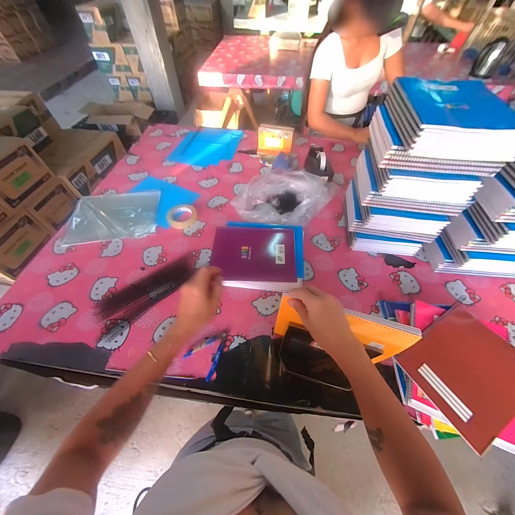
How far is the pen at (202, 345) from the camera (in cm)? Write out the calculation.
Opposite edges: (184, 354), (226, 335)
Real span across the line of sight ≈ 11.9 cm
Span in pixels = √((226 - 184)² + (354 - 335)²) = 46 px
Focal length ≈ 220 px
Distance from the camera = focal length × real span / span in pixels = 220 × 11.9 / 46 = 56.9 cm
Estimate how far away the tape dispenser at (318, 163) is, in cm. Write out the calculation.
Opposite edges: (305, 160), (334, 173)
Real span across the line of sight ≈ 13.2 cm
Span in pixels = √((334 - 305)² + (173 - 160)²) = 32 px
Distance from the camera = focal length × real span / span in pixels = 220 × 13.2 / 32 = 90.8 cm
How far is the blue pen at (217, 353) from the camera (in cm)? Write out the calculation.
Opposite edges: (222, 332), (210, 380)
Real span across the line of sight ≈ 12.1 cm
Span in pixels = √((222 - 210)² + (380 - 332)²) = 49 px
Distance from the camera = focal length × real span / span in pixels = 220 × 12.1 / 49 = 54.3 cm
